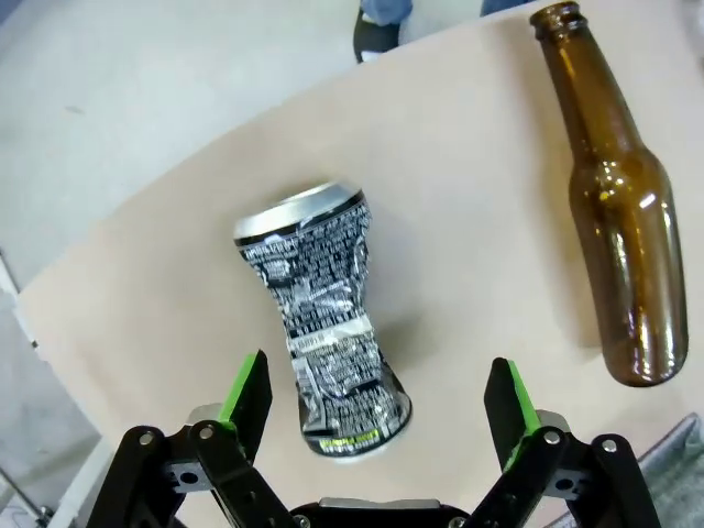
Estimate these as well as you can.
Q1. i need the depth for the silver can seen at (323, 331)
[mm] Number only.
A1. 148

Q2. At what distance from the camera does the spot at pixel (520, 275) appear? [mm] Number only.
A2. 192

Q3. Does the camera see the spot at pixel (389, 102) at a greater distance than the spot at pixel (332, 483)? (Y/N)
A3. N.

